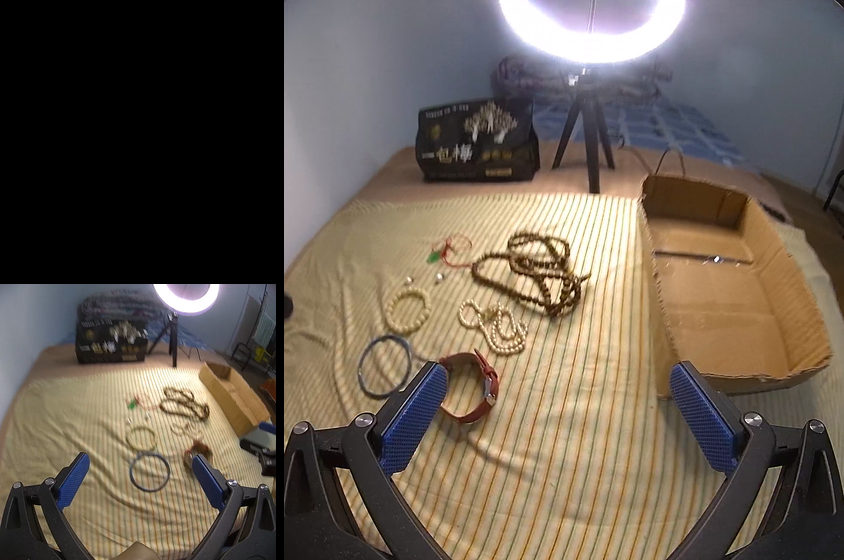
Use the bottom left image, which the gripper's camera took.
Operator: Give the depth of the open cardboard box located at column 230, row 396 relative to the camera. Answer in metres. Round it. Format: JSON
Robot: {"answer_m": 0.27}
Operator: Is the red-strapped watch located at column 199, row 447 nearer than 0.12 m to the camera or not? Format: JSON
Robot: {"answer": false}
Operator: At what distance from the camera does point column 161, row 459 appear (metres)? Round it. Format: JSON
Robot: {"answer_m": 0.23}
